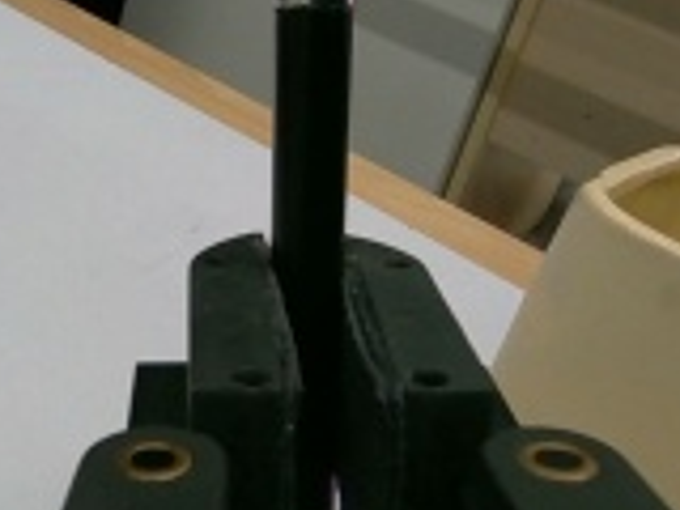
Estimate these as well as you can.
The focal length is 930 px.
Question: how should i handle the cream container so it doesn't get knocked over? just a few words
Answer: grip it gently and keep it upright

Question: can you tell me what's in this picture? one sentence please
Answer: a dark gripper is holding a thin black stick above a white tabletop with a wooden edge, with a cream rounded container on the right.

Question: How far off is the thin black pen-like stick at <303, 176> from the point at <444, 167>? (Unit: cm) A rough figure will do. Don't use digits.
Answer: one hundred forty-eight centimetres

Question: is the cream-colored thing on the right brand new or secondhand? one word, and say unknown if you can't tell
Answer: unknown

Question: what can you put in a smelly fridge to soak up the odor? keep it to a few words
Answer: an open box of baking soda

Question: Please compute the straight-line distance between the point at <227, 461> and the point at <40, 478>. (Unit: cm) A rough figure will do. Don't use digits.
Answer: eighteen centimetres

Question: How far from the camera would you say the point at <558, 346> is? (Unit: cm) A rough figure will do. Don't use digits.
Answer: twenty centimetres

